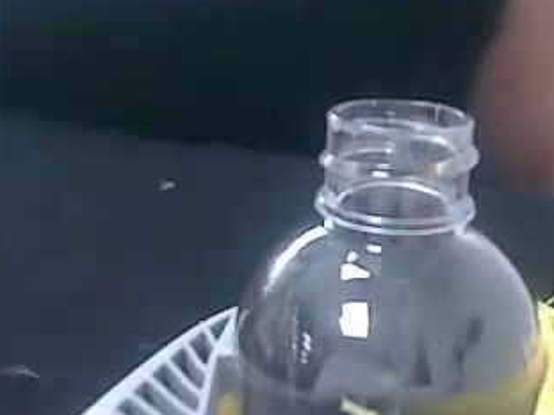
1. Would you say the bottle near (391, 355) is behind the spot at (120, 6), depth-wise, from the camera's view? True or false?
False.
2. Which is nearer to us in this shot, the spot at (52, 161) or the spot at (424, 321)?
spot at (424, 321)
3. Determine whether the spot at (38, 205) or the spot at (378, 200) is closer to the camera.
spot at (378, 200)
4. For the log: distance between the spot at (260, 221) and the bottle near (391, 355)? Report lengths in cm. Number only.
35.5
